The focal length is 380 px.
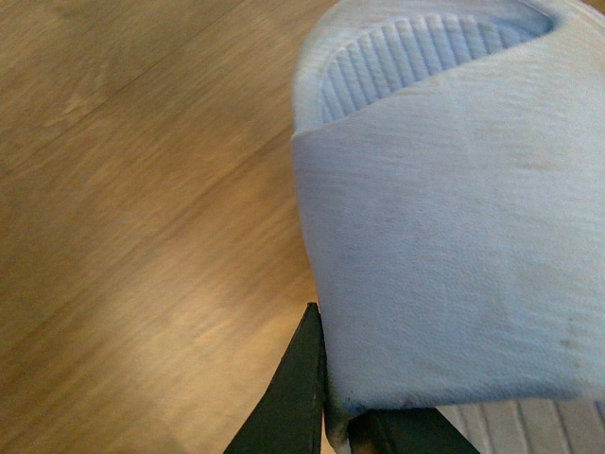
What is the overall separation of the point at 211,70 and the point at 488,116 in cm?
30.2

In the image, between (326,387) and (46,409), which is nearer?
(326,387)

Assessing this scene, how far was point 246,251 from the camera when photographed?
31.4cm

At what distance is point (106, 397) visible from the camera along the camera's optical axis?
0.29 meters

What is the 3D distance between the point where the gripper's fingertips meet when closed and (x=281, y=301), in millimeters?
215

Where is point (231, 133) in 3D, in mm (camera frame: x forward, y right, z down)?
(324, -62, -84)

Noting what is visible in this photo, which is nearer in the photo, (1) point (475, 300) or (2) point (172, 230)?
(1) point (475, 300)

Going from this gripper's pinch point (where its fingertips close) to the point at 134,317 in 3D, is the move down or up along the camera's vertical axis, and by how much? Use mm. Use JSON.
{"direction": "down", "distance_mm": 46}

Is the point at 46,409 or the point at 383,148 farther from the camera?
the point at 46,409

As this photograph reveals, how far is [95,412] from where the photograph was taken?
11.22 inches

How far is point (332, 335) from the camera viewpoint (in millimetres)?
74

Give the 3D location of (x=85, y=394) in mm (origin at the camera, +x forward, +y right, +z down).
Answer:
(286, -166, 125)

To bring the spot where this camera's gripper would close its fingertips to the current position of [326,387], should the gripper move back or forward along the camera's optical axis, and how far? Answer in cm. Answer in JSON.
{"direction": "back", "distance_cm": 2.9}

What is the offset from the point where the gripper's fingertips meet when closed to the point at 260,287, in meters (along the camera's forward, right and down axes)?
(0.211, -0.043, 0.023)

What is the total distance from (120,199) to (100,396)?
0.16 meters

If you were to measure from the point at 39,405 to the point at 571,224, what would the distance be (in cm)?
35.0

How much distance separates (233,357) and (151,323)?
7.0 cm

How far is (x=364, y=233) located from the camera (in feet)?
0.25

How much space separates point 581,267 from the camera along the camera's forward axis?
0.06 meters

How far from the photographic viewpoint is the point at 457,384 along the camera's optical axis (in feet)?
0.20

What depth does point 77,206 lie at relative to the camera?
0.996 ft

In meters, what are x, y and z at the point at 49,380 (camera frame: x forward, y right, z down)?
(0.283, -0.192, 0.113)

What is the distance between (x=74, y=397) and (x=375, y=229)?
0.31 metres

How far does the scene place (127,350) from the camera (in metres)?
0.30

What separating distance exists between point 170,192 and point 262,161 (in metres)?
0.08
